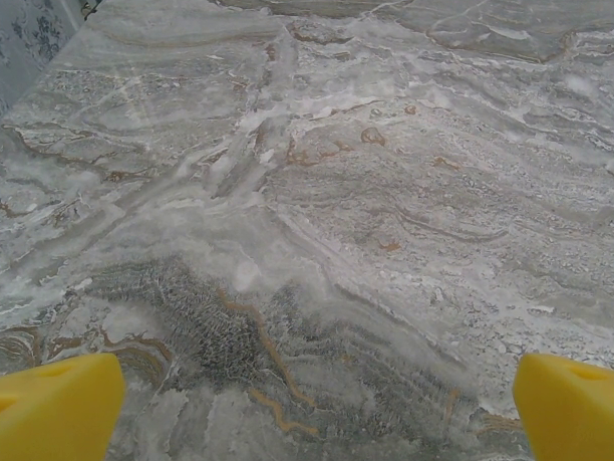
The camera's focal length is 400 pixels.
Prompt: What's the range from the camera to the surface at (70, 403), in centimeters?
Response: Estimated at 7.5 centimeters.

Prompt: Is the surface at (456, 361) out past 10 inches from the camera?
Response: Nope

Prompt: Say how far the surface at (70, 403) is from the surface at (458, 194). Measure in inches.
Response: Roughly 7.1 inches.

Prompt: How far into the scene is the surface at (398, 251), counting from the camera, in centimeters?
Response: That's 17.9 centimeters.

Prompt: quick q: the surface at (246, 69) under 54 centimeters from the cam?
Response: Yep

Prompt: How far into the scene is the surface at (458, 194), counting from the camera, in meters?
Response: 0.197 meters or so.

